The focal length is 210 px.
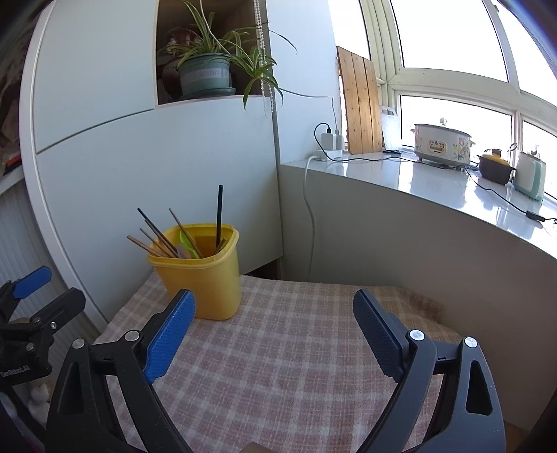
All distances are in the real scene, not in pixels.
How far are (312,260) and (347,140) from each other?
458 millimetres

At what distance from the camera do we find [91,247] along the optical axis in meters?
0.36

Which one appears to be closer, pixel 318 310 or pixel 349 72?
pixel 318 310

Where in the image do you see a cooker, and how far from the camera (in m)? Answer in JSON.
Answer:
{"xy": [442, 143], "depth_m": 0.527}

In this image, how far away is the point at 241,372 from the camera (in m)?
0.25

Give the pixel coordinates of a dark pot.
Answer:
(494, 167)

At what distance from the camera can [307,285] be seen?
40.9 centimetres

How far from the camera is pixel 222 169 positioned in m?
0.51

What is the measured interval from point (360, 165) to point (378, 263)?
27.8 centimetres

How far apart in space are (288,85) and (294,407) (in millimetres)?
699

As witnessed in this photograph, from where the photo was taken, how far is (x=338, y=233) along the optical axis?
0.49 m

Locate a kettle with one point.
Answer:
[529,178]

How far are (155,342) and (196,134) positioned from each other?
1.557 feet

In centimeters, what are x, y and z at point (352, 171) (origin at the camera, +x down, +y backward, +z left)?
(-14.4, -47.5, -18.5)

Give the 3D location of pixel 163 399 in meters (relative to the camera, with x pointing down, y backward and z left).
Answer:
(0.235, -0.200, 0.155)

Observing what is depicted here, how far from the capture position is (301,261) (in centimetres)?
65.0

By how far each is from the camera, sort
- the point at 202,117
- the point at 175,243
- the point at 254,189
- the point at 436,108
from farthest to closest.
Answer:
the point at 436,108 → the point at 254,189 → the point at 202,117 → the point at 175,243

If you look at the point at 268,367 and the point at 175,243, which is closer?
the point at 268,367

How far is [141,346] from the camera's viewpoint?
0.203ft

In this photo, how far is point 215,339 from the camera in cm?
30.6
